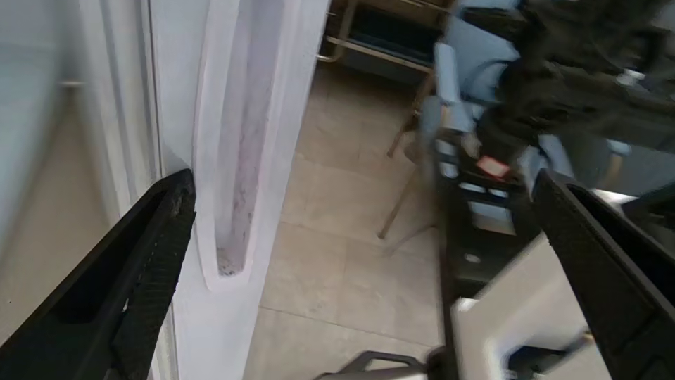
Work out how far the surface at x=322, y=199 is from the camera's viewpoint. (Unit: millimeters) 1667 mm
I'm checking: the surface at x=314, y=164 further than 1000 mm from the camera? yep
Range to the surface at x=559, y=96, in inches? 21.4 in
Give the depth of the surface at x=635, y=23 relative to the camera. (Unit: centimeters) 47.9 cm
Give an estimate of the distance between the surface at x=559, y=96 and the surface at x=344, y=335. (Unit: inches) 39.4 in
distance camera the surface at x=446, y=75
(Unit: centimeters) 132.6 cm
